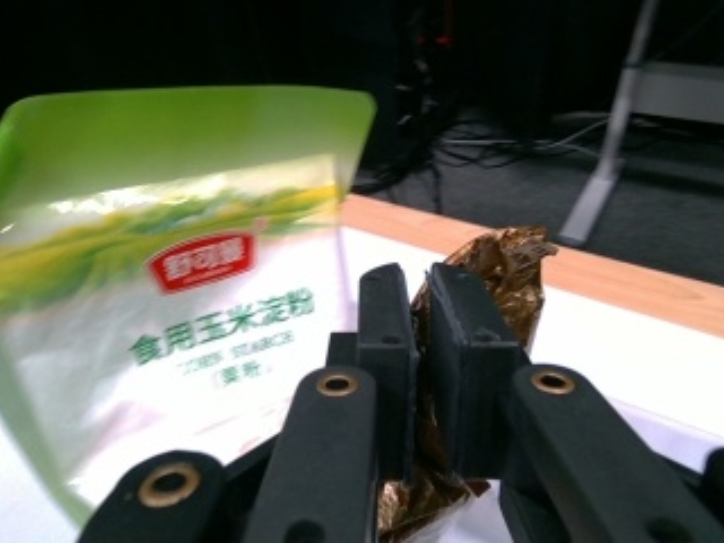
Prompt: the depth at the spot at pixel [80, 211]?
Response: The depth is 15.9 cm.

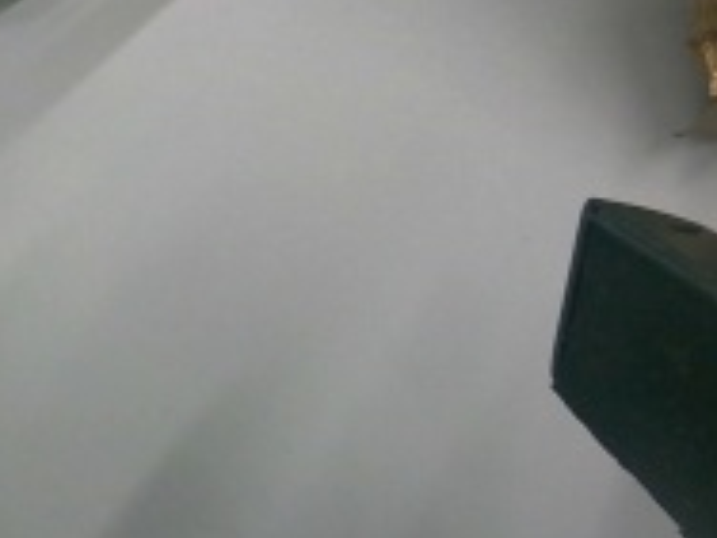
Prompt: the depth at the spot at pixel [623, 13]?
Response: The depth is 21.2 cm.

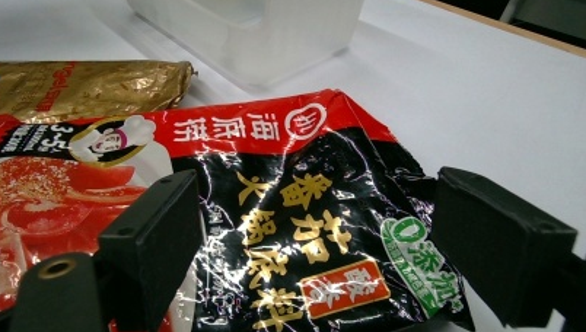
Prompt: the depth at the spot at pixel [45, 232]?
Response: The depth is 11.7 cm.

